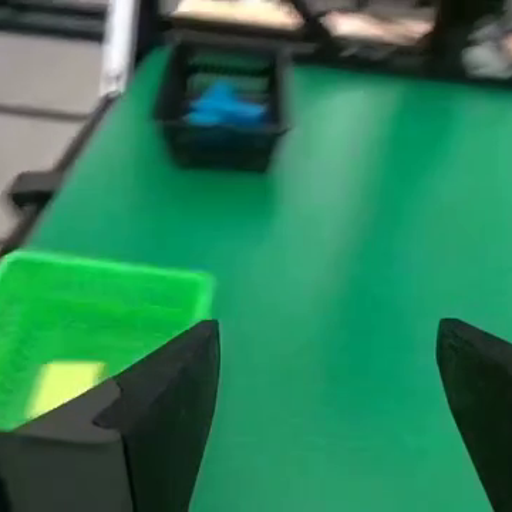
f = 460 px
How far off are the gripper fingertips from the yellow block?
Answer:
The gap from the gripper tips to the yellow block is around 7.4 in.
